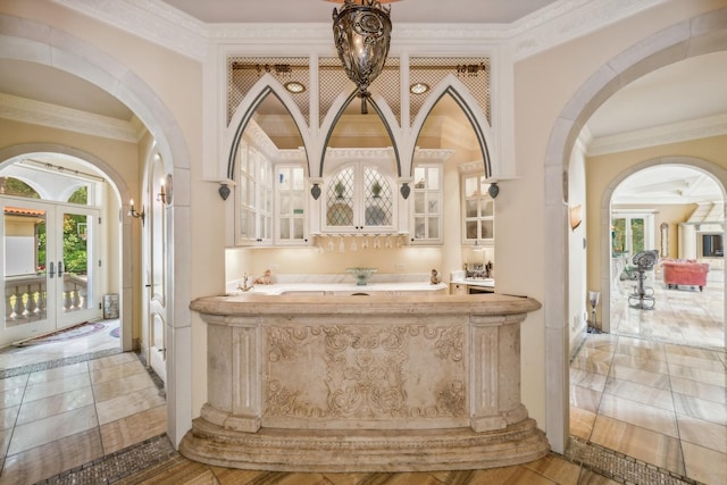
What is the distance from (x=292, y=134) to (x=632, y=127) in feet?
15.4

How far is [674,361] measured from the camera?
3295 mm

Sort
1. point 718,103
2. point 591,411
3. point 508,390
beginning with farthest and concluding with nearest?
1. point 718,103
2. point 591,411
3. point 508,390

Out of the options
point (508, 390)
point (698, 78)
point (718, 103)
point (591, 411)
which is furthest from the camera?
point (718, 103)

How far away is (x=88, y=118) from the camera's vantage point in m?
3.39

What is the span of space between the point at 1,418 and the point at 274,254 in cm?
278

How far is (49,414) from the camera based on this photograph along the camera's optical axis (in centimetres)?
235

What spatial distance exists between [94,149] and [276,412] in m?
3.83

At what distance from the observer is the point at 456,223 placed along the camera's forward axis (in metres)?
4.38

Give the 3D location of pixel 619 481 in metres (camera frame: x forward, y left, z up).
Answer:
(1.63, -1.44, -1.34)

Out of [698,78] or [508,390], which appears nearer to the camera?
[508,390]

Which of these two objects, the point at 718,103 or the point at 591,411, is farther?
the point at 718,103

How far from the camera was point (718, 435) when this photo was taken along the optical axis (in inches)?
80.1

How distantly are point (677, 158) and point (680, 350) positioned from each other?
248 cm

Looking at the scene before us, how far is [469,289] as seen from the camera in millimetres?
4125

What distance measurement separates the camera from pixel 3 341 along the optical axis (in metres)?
3.90

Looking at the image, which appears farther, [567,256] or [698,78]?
[698,78]

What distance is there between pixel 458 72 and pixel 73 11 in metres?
2.30

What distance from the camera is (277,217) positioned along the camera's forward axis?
3961 millimetres

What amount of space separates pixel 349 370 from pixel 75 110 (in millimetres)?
4205

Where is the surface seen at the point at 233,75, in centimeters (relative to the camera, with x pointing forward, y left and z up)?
(215, 96, 123)

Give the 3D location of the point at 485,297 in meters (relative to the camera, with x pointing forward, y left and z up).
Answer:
(1.93, -0.81, -0.36)

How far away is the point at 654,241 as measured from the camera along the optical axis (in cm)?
1029
